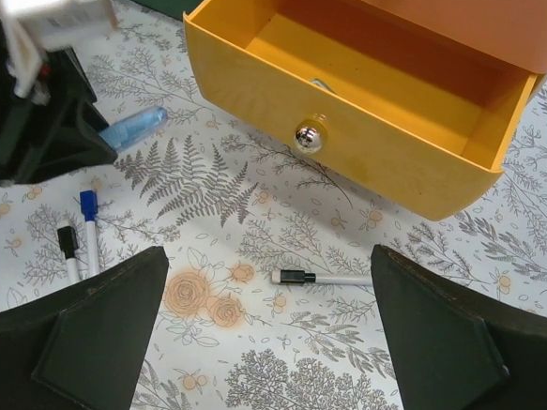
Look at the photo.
In this image, which is closer: the open yellow drawer @ (346, 158) or pixel (134, 280)?
(1) the open yellow drawer @ (346, 158)
(2) pixel (134, 280)
(2) pixel (134, 280)
So how far away from us is the black-capped white pen @ (323, 279) in this picture?
(1) 0.172 m
(2) 0.348 m
(3) 0.705 m
(4) 1.426 m
(2) 0.348 m
What's the depth to pixel (231, 268)?
(1) 0.078 m
(2) 0.357 m
(3) 0.765 m
(4) 0.166 m
(2) 0.357 m
I need the actual distance from pixel (112, 143) to the open yellow drawer @ (346, 158), not the on-screen one.
(1) 0.204 m
(2) 0.119 m
(3) 0.041 m
(4) 0.070 m
(1) 0.204 m
Camera distance of pixel (210, 349)?
(1) 0.589 m
(2) 0.103 m
(3) 0.329 m
(4) 0.184 m
(3) 0.329 m
How far is pixel (240, 286) from where the picture was taken?
(1) 0.165 m
(2) 0.036 m
(3) 0.351 m
(4) 0.077 m
(3) 0.351 m
At what distance from the camera does pixel (330, 334) appear?
(1) 0.659 m
(2) 0.336 m
(2) 0.336 m
Can you measure pixel (210, 349) to the black-capped white pen @ (323, 279)?
(1) 0.030 m
(2) 0.121 m
(3) 0.060 m
(4) 0.015 m
(2) 0.121 m
